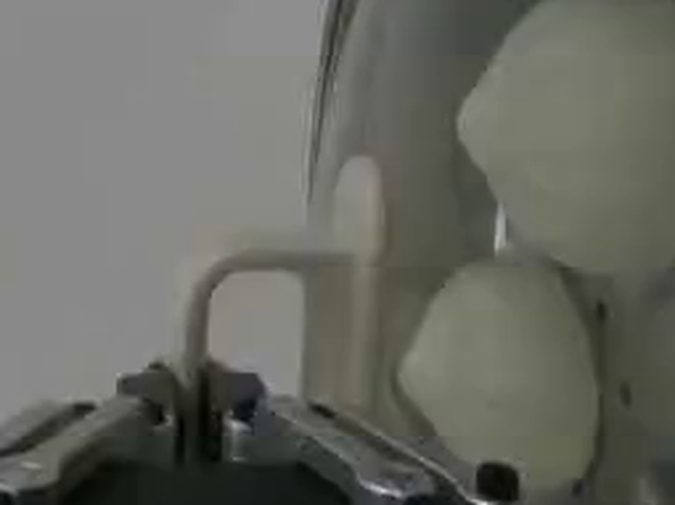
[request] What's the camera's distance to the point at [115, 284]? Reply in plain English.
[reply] The distance from the camera to the point at [115, 284] is 52 centimetres.
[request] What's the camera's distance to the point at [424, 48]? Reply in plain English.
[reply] The distance from the camera to the point at [424, 48] is 30 centimetres.
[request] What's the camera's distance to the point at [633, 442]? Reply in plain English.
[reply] The distance from the camera to the point at [633, 442] is 28 centimetres.
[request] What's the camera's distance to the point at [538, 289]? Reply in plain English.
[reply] The distance from the camera to the point at [538, 289] is 30 centimetres.
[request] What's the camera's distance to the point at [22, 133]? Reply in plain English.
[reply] The distance from the camera to the point at [22, 133] is 48 centimetres.
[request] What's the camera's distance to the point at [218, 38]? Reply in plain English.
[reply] The distance from the camera to the point at [218, 38] is 50 centimetres.
